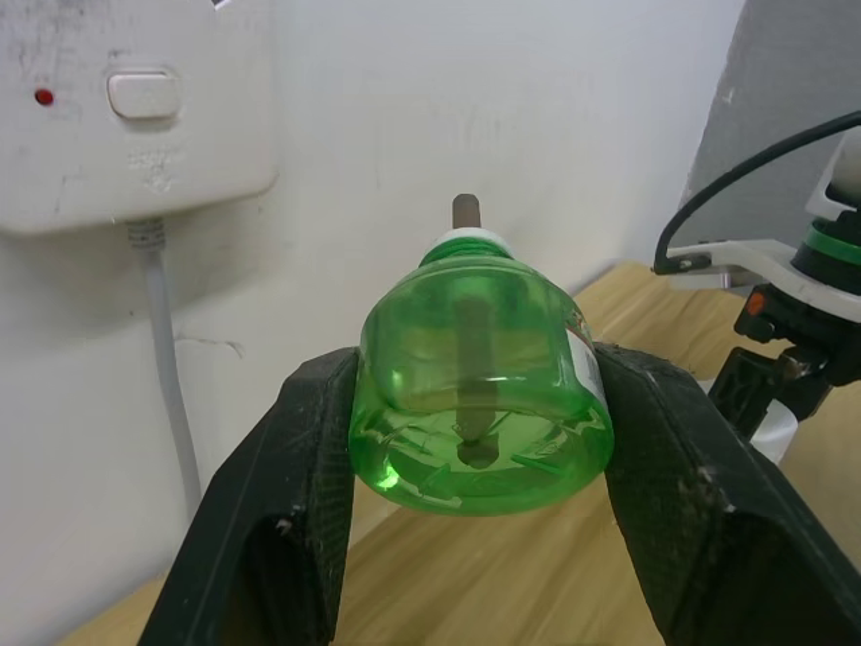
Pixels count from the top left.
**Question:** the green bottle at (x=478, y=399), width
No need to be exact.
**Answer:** 39 mm.

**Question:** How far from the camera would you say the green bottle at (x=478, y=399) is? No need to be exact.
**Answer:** 76 mm.

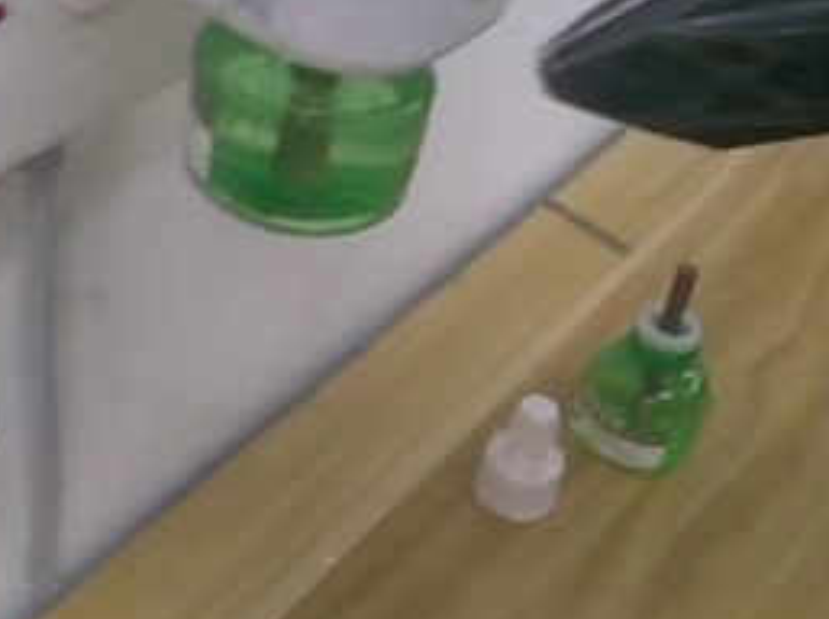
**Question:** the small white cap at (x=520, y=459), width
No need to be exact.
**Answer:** 26 mm.

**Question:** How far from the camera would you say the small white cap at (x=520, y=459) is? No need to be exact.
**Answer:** 412 mm.

